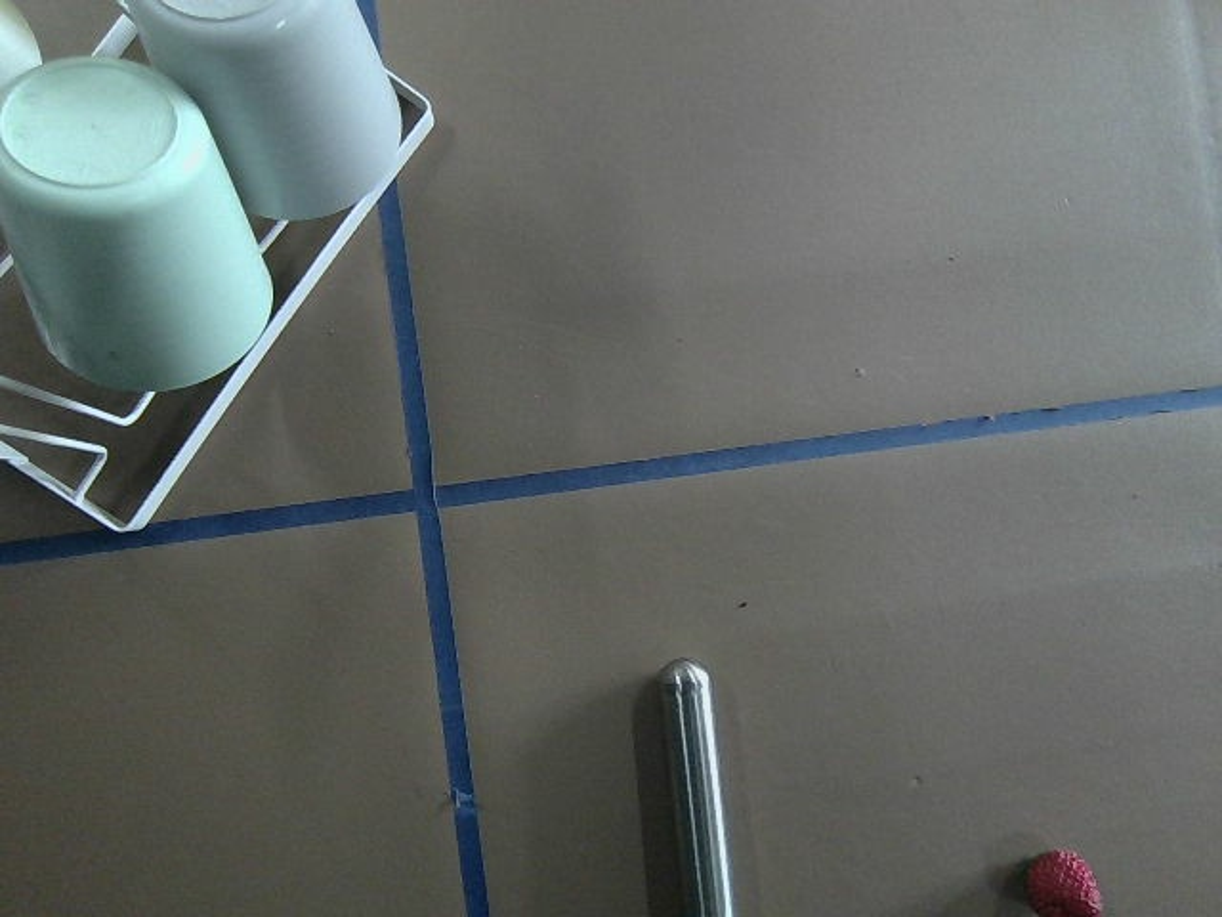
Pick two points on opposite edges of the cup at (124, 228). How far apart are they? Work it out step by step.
Real size ≈ 9.8 cm
Endpoints: (60, 62), (186, 384)
Size in pixels = √((186 − 60)² + (384 − 62)²) = 346 px
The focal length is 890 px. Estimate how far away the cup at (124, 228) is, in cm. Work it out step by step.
Distance from the camera = focal length × real size / size in pixels = 890 × 9.8 / 346 = 25.2 cm
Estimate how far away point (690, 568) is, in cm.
40.2
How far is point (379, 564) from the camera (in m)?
0.39
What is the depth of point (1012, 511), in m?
0.42
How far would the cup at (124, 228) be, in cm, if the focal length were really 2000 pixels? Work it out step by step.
Distance from the camera = focal length × real size / size in pixels = 2000 × 9.8 / 346 = 56.6 cm
